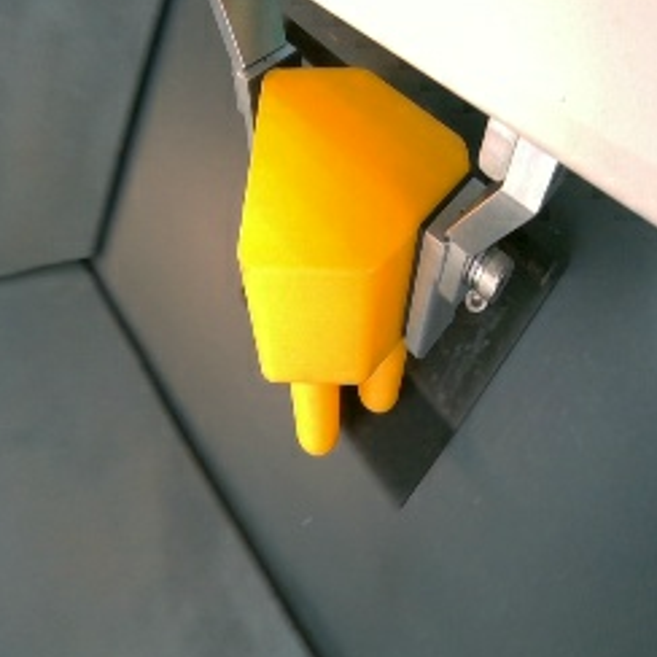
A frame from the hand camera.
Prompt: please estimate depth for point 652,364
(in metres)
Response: 0.169 metres.

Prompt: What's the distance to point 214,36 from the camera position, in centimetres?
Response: 27.6 centimetres.

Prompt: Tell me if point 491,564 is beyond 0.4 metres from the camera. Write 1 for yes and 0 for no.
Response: 0

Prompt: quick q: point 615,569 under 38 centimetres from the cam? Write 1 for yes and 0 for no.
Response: 1

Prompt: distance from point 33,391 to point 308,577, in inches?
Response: 9.5 inches.

